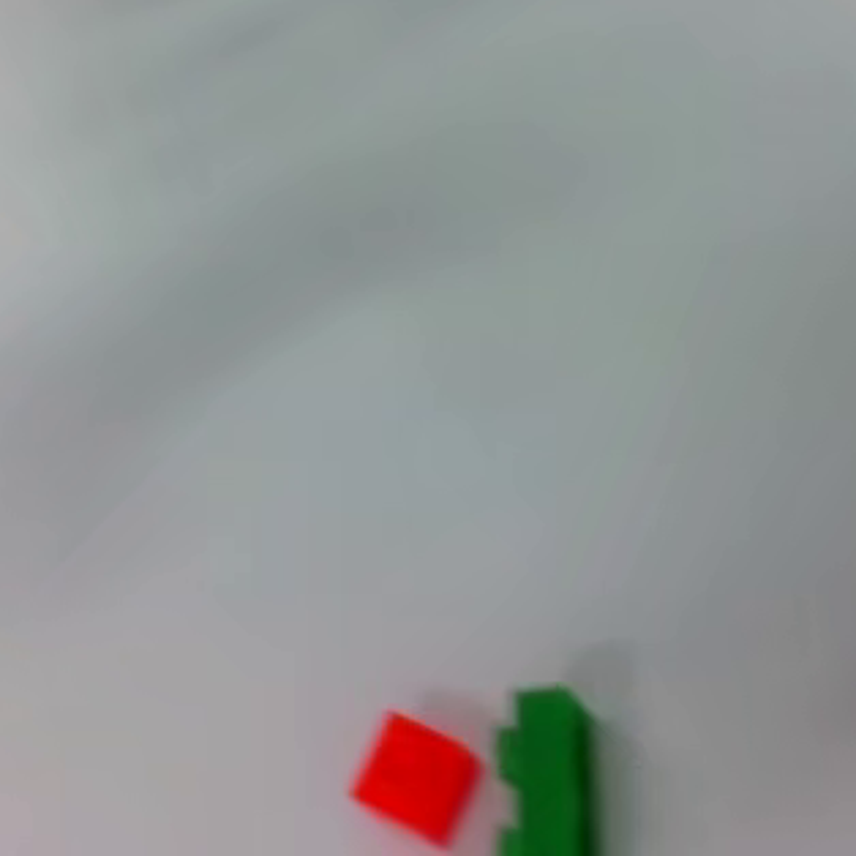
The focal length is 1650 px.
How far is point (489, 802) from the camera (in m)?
0.27
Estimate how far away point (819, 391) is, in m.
0.29
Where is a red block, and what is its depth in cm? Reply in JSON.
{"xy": [421, 775], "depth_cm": 27.1}
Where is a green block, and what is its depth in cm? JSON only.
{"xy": [549, 748], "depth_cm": 26.1}
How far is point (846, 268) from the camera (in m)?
0.31
